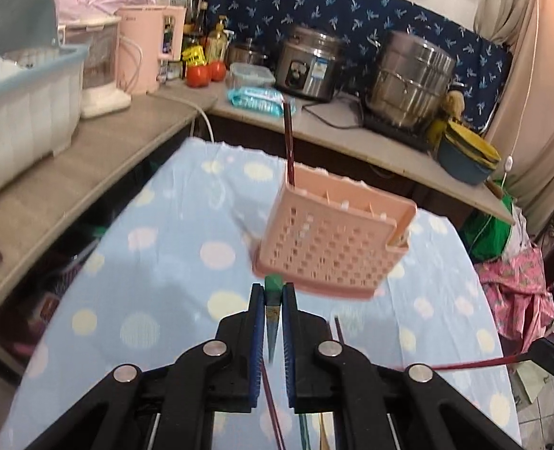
Query: If you stretched a string from the pink kettle at (148, 49) straight to the wooden counter at (82, 172), how long would it be (millimeters)? Leave out the unit.
Result: 420
Query: Say which is more distant from the camera: the wooden counter at (82, 172) or the pink kettle at (148, 49).
Result: pink kettle
Query: i need the depth for the gold spoon at (324, 443)
Measure in millimeters. Leave out the unit.
Result: 247
Query: In this picture, how far from the camera is the pink perforated basket at (334, 240) (millimeters)? Leave out the unit.
Result: 341
Query: What's the distance between the pink perforated basket at (334, 240) and the gold spoon at (324, 443) (millimeters)? Leave out the unit.
Result: 236
